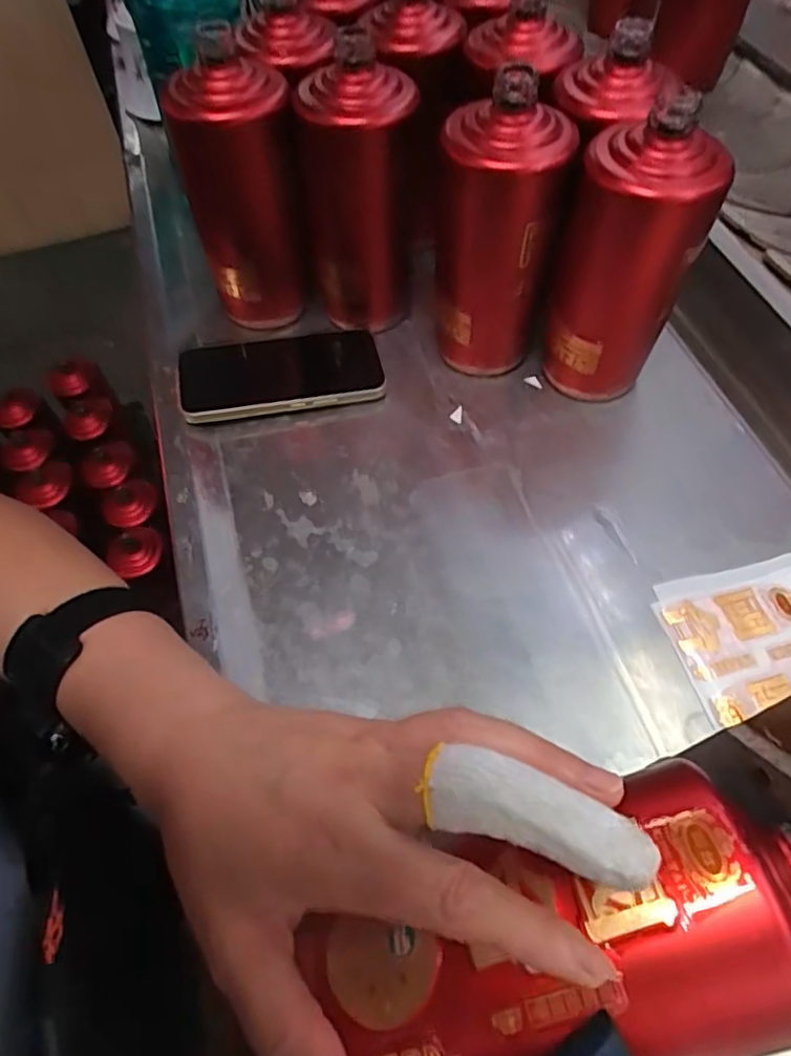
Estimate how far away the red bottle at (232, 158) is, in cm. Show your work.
Endpoints: (204, 24), (279, 329)
Physical span ≈ 23.3 cm
Span in the image = √((279 - 204)² + (329 - 24)²) = 314 px
Focal length ≈ 620 px
Depth = focal length · physical span / span in the image = 620 · 23.3 / 314 = 46.0 cm
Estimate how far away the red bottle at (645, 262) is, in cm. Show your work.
Endpoints: (693, 90), (558, 391)
Physical span ≈ 21.9 cm
Span in the image = √((693 - 558)² + (391 - 90)²) = 330 px
Depth = focal length · physical span / span in the image = 620 · 21.9 / 330 = 41.1 cm
